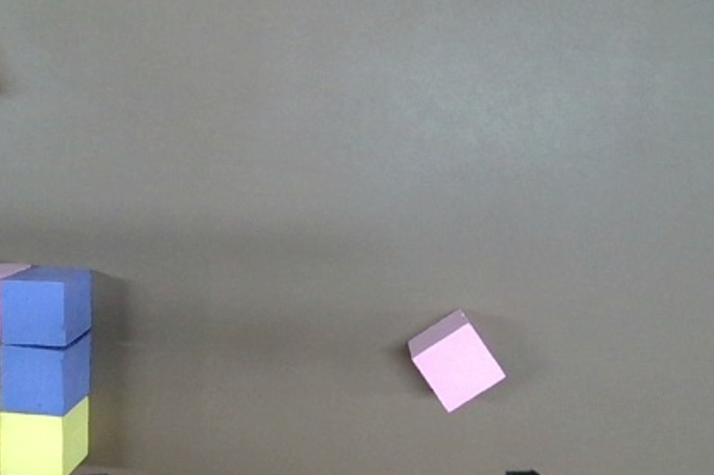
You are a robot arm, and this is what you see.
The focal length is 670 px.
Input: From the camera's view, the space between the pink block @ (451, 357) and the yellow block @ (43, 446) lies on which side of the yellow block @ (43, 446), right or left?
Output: Right
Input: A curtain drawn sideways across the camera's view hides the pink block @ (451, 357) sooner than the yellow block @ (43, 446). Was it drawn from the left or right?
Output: Right
